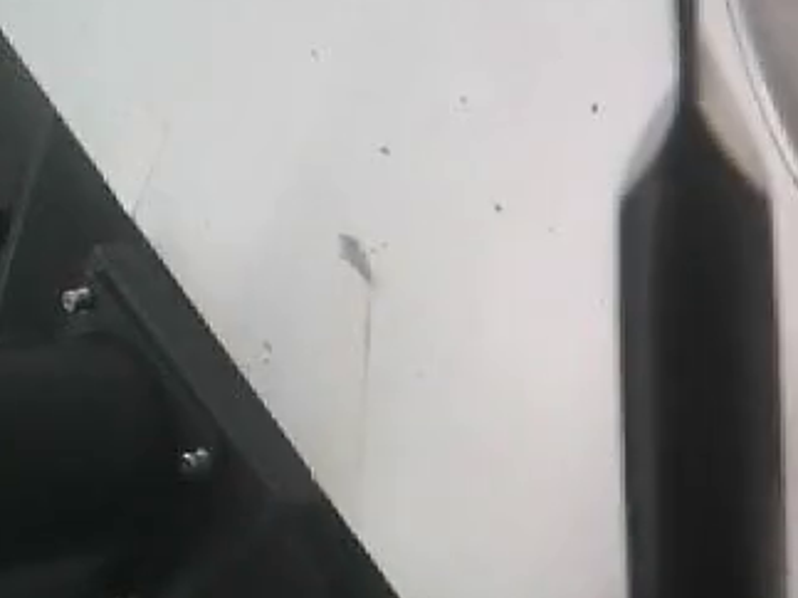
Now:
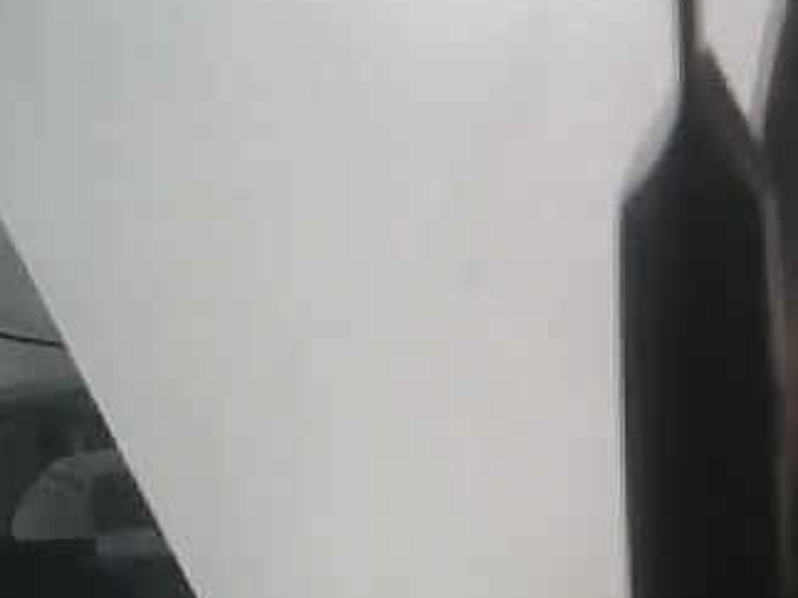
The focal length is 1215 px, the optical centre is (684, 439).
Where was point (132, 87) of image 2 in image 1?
out of view
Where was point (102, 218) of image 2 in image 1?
out of view
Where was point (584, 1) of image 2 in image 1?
out of view
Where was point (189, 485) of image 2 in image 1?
out of view
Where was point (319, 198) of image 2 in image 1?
out of view
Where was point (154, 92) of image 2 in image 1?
out of view
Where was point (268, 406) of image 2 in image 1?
out of view
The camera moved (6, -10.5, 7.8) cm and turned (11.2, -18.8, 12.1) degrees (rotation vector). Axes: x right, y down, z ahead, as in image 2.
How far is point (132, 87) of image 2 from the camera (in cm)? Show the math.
Same point in image 1: out of view, so can't triangulate
Depth by eye: about 44.6 cm
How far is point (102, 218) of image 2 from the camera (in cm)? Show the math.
Same point in image 1: out of view, so can't triangulate
Depth by eye: about 49.8 cm
